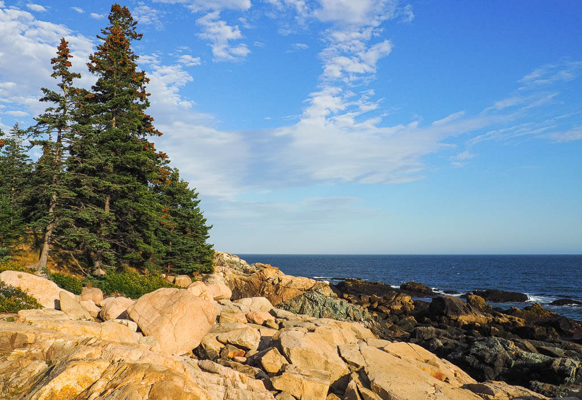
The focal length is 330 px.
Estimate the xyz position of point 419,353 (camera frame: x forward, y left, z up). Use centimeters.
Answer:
(1478, -569, -682)

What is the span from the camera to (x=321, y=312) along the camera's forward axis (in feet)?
85.6

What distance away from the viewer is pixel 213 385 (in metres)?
9.13

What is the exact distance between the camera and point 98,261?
79.9ft

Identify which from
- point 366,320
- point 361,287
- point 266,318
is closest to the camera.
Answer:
point 266,318

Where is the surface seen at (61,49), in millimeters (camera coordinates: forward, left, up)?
(22391, 15450, 10103)

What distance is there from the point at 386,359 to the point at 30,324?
39.8 ft

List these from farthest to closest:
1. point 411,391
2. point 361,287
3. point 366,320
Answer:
point 361,287 > point 366,320 > point 411,391

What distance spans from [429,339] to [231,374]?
16839 mm

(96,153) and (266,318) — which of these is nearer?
(266,318)

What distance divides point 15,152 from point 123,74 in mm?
58590

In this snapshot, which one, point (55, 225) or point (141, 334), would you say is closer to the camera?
point (141, 334)

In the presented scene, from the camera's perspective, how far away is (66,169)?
23.8m

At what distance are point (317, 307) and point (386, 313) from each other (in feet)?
29.7

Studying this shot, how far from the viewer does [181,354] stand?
12.9 metres

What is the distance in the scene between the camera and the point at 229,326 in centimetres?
1473

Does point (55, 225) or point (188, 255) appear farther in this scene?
point (188, 255)

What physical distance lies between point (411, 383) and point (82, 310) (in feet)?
43.0

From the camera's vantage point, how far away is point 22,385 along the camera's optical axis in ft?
24.4

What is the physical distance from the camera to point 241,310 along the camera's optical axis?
2009cm

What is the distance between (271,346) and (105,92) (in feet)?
82.8

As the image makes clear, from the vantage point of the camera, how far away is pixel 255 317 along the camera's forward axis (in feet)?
59.6

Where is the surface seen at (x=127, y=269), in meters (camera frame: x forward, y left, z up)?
(27.11, 13.34, -5.62)
